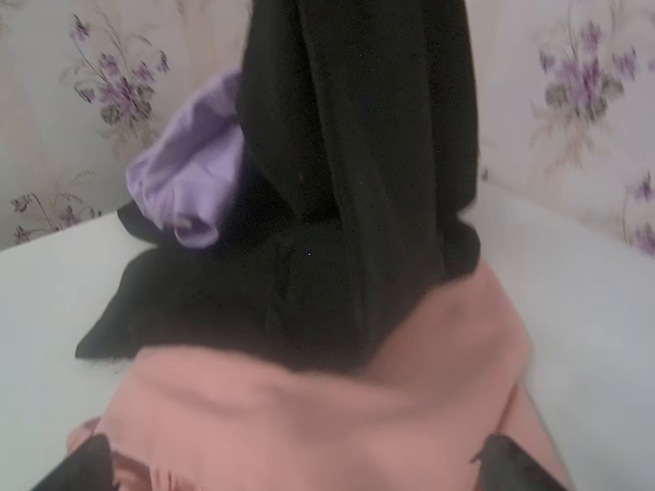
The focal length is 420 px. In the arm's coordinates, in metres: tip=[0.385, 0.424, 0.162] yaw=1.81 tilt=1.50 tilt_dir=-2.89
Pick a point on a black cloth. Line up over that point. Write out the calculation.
Black cloth: pixel (359, 38)
Going straight down, the gripper lands: below the image
Offset right in the image ~ 0.032 m
Offset up in the image ~ 0.113 m
Image right, in the arm's axes = (cos(yaw), sin(yaw)) = (cos(1.81), sin(1.81)) = (-0.237, 0.972)
Image up, in the arm's axes = (-sin(yaw), cos(yaw)) = (-0.972, -0.237)
Move = offset right * image right + offset up * image up = 0.032 * (-0.237, 0.972) + 0.113 * (-0.972, -0.237) = (-0.117, 0.004) m
New position = tip + move = (0.385, 0.424) + (-0.117, 0.004) = (0.268, 0.428) m
Length of the move = sqrt((-0.117)**2 + 0.004**2) = 0.117 m
Lined up before moving (within 0.02 m)? 0.117 >= 0.02, so no
